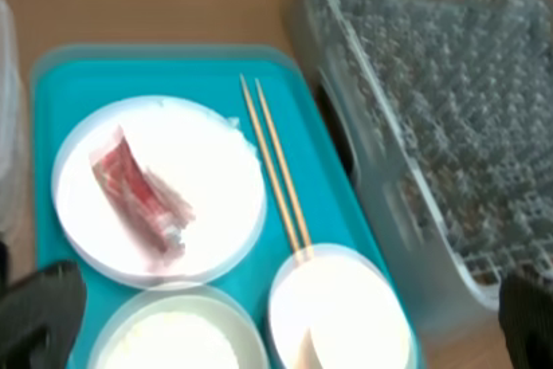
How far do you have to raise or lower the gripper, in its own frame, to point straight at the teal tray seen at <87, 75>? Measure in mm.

81 mm down.

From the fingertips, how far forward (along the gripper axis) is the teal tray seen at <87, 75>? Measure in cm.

36.9 cm.

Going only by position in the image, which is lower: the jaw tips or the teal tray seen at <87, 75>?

The jaw tips.

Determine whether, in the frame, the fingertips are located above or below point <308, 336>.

Above.

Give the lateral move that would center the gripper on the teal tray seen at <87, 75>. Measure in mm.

220 mm left.

